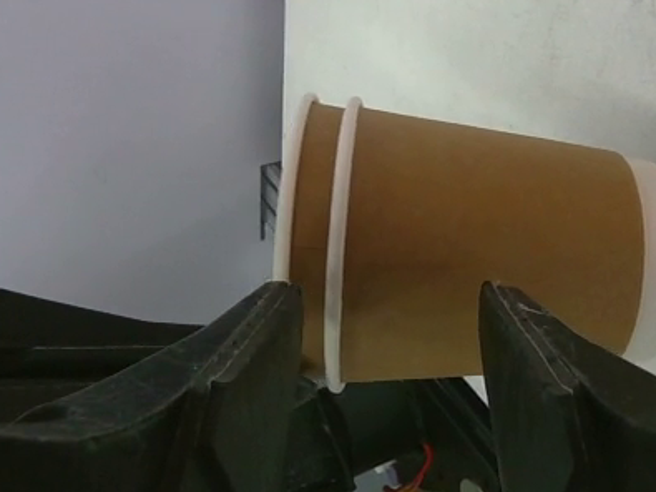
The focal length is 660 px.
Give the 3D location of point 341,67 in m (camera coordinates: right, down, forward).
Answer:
(0.010, -0.130, 0.469)

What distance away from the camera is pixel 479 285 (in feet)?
0.53

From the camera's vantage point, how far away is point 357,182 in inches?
6.23

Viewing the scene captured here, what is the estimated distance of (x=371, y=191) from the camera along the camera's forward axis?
158mm

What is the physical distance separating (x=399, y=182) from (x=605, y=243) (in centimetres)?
5.6

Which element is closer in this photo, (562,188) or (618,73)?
(562,188)

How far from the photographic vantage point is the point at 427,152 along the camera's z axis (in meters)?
0.17

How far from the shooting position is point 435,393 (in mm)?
442

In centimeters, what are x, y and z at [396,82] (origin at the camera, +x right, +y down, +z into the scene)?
(4.3, -10.4, 40.6)

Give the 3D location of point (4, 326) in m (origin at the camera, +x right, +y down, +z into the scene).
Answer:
(-0.076, 0.019, 0.164)

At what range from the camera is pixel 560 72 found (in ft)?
0.91

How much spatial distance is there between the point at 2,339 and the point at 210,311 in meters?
0.58

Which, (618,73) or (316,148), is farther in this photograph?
(618,73)

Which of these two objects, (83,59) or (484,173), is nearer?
(484,173)

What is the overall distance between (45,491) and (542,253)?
0.442ft

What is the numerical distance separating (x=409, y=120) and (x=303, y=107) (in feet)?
0.10

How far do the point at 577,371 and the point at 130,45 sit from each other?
20.58 inches

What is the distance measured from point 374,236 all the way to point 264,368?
5.2 centimetres

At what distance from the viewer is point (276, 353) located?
0.13 metres

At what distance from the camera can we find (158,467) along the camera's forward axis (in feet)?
0.22

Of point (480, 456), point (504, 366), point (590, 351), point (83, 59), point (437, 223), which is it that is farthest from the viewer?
point (83, 59)

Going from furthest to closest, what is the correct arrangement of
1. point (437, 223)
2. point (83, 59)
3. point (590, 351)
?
point (83, 59) > point (437, 223) > point (590, 351)

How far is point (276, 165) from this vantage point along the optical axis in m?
0.66
